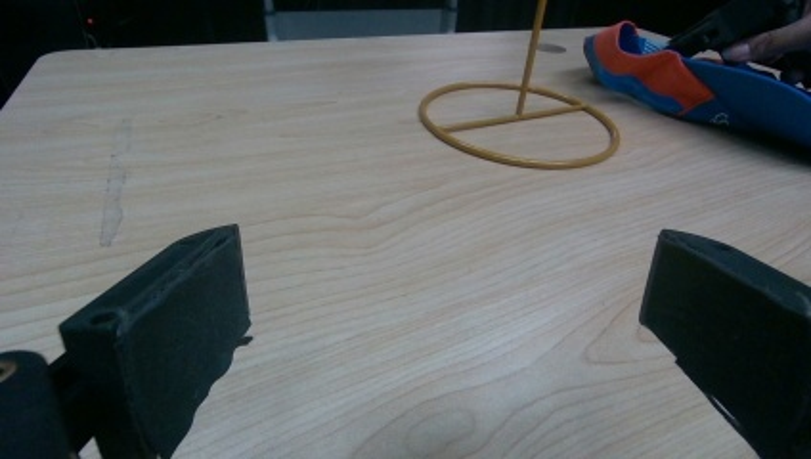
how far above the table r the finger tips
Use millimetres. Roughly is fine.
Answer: 59
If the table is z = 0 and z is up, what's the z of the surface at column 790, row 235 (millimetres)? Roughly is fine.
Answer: 0
